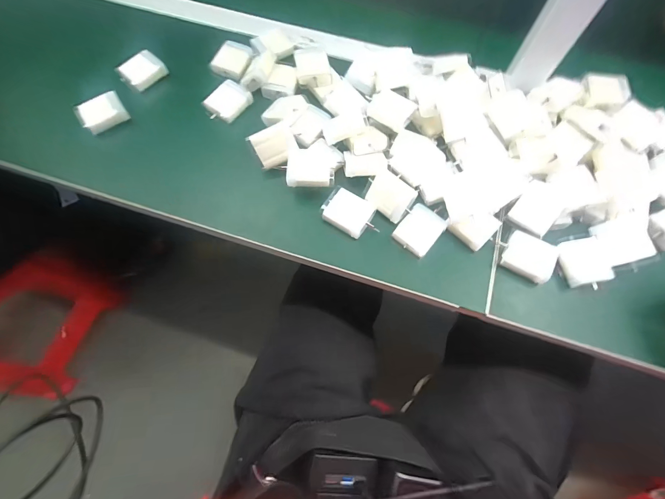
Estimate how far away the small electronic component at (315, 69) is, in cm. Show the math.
Opposite edges: (312, 47), (312, 87)
Real span ≈ 5.1 cm
Apparent span = 87 − 47 = 40 px
Focal length ≈ 340 px
Distance = focal length × real span / apparent span = 340 × 5.1 / 40 = 43.3 cm
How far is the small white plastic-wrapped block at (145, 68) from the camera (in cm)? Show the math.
Opposite edges: (125, 82), (159, 59)
Real span ≈ 5.3 cm
Apparent span = √((159 − 125)² + (82 − 59)²) = 41 px
Distance = focal length × real span / apparent span = 340 × 5.3 / 41 = 44.0 cm
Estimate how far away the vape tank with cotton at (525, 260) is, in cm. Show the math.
Opposite edges: (505, 246), (554, 269)
Real span ≈ 5.6 cm
Apparent span = √((554 − 505)² + (269 − 246)²) = 54 px
Distance = focal length × real span / apparent span = 340 × 5.6 / 54 = 35.3 cm
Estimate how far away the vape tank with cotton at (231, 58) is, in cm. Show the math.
Opposite edges: (240, 43), (221, 76)
Real span ≈ 5.0 cm
Apparent span = √((240 − 221)² + (76 − 43)²) = 38 px
Distance = focal length × real span / apparent span = 340 × 5.0 / 38 = 44.7 cm
